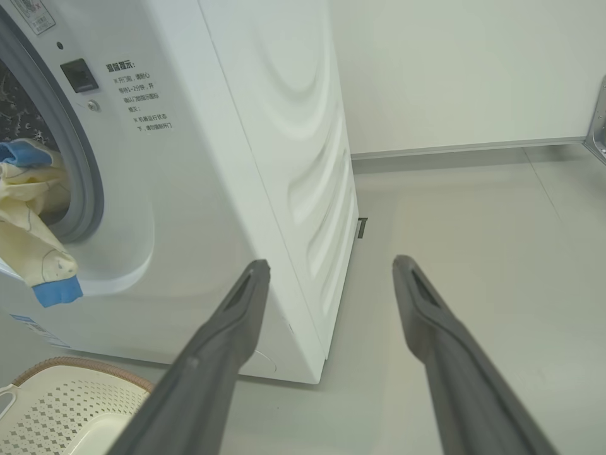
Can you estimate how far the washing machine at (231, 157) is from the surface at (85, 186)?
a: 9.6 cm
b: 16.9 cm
b: 16.9 cm
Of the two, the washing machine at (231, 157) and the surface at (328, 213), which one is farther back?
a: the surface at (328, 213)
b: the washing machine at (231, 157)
a: the surface at (328, 213)
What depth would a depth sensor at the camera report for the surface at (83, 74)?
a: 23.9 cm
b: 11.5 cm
a: 23.9 cm
